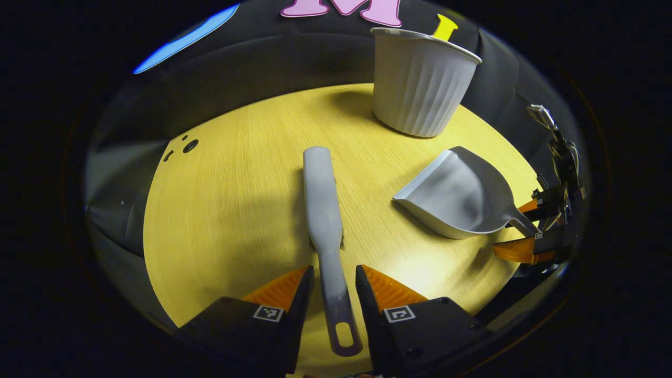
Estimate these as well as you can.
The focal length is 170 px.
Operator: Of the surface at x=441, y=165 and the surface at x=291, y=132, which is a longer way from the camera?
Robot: surface at x=291, y=132
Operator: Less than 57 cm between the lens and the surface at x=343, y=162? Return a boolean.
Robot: True
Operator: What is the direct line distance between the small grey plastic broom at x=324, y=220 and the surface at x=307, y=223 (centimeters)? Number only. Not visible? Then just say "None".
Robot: 1.7
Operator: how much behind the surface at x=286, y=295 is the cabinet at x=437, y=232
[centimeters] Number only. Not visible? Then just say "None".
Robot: None
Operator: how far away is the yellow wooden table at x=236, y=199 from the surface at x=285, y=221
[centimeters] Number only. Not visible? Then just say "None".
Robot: 9.1
